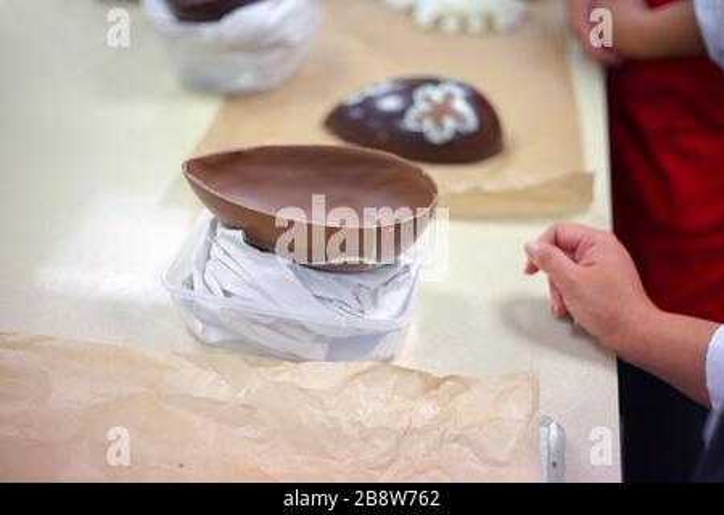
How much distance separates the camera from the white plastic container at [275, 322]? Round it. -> Roughly 1.0 metres.
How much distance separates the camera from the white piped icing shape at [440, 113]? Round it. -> Roughly 1.3 metres.
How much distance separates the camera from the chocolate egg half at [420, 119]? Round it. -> Roughly 1.3 metres.
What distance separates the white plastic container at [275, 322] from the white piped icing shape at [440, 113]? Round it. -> Roughly 0.3 metres.
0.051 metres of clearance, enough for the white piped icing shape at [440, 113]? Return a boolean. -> False
